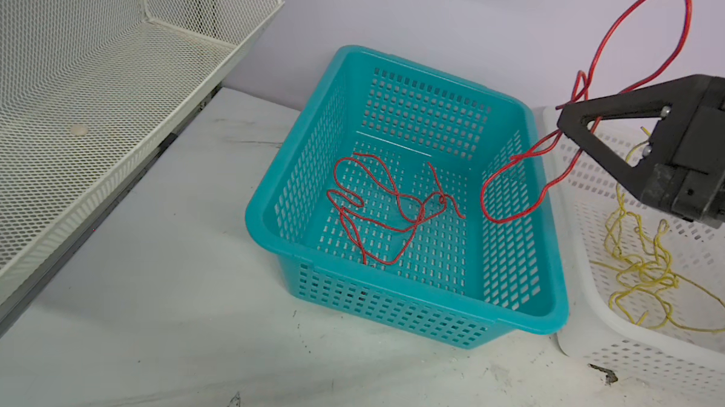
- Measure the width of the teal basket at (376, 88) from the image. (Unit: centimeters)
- 26.0 centimeters.
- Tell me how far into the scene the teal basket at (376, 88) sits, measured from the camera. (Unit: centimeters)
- 55.4 centimeters.
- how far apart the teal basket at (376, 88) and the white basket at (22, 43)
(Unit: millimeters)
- 370 millimeters.
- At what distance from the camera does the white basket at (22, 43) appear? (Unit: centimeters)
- 27.6 centimeters.
